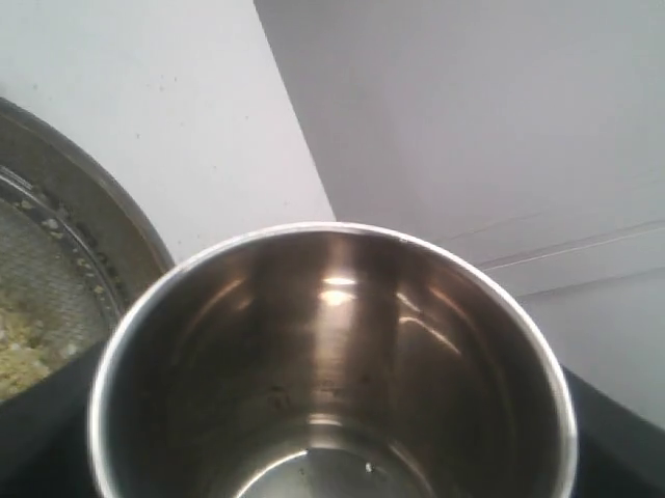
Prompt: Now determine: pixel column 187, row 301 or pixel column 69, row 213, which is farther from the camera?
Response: pixel column 69, row 213

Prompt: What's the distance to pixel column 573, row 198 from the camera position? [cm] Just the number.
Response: 76.0

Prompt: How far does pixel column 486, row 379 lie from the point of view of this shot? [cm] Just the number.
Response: 9.0

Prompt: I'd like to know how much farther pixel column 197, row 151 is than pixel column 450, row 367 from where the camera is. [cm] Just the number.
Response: 25.7

